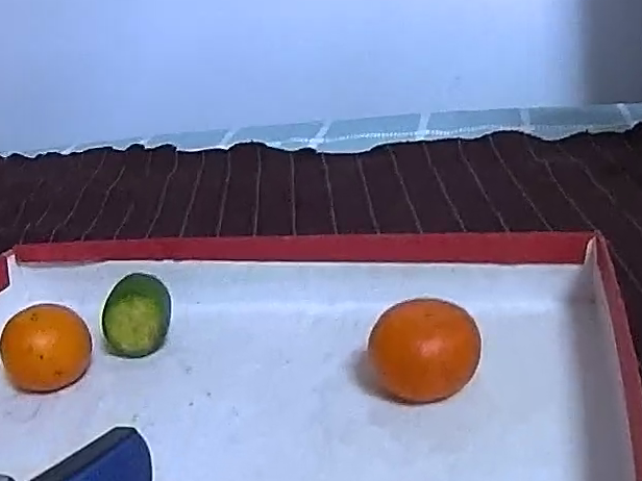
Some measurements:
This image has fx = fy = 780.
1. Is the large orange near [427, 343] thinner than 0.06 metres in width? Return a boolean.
True
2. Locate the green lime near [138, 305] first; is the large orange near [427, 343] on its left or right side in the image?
Right
